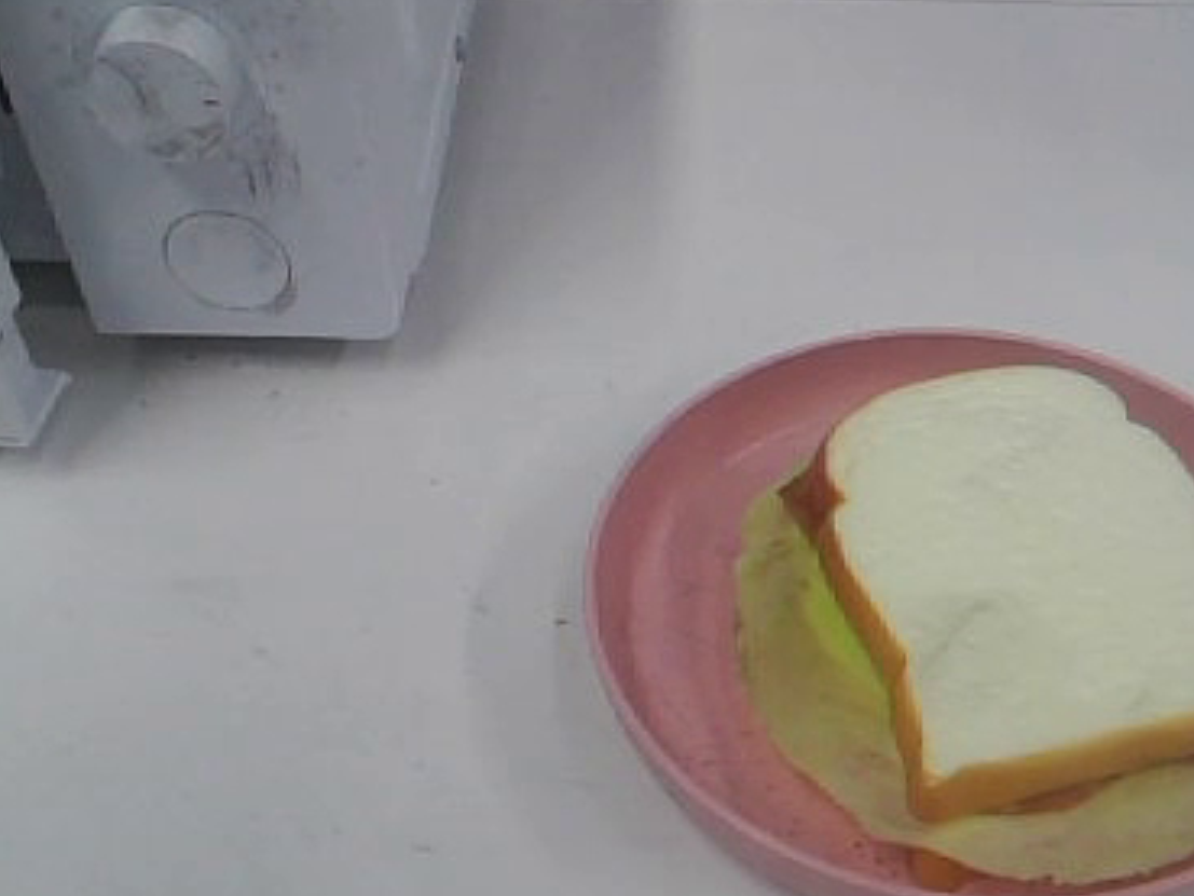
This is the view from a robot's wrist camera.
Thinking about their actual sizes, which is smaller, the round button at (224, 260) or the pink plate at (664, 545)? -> round button
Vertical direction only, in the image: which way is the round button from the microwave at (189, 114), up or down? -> down
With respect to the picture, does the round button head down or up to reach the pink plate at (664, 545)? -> down
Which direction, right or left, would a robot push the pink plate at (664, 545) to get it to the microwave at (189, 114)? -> left
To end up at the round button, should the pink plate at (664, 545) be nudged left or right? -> left
